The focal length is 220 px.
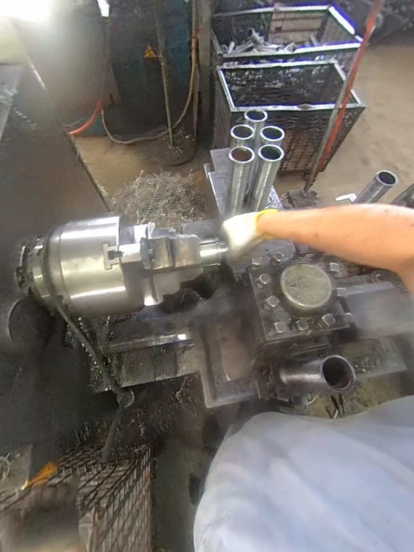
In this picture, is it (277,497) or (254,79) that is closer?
(277,497)

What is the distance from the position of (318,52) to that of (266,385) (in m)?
2.216

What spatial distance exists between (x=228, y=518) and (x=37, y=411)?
1.163 feet

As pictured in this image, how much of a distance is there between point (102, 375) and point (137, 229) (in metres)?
0.395

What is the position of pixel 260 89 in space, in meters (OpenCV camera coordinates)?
(0.395, -1.389, 1.654)

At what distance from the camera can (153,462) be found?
3.390 feet

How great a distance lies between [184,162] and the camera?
2068 mm

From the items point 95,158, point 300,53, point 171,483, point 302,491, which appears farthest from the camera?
point 95,158

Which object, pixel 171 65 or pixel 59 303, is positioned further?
pixel 171 65

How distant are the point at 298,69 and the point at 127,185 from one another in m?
1.457

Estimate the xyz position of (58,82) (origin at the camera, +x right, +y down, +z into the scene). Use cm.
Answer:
(-109.2, -142.1, 163.4)

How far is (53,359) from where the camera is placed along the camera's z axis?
0.453m

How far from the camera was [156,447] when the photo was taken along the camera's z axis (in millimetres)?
1126

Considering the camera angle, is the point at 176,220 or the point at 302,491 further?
the point at 176,220

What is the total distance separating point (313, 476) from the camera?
21.1 cm

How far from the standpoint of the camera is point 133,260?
1.247ft

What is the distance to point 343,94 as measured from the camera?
0.554 m

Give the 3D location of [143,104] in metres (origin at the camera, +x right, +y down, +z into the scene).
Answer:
(-0.535, -1.439, 1.867)

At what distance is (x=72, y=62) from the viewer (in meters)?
1.589

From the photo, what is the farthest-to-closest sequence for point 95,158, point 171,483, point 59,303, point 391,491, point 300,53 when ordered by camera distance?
point 95,158
point 300,53
point 171,483
point 59,303
point 391,491

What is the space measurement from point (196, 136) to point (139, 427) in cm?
220.7

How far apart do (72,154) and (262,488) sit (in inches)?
34.77

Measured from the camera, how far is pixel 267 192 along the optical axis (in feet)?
1.771
